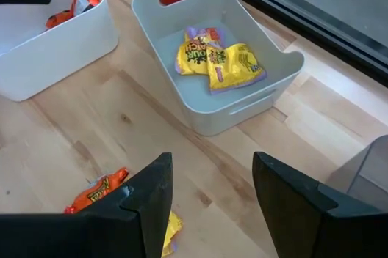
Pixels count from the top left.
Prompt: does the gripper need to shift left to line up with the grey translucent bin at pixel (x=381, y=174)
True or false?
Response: false

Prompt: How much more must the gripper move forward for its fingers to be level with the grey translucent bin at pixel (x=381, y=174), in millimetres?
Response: 127 mm or so.

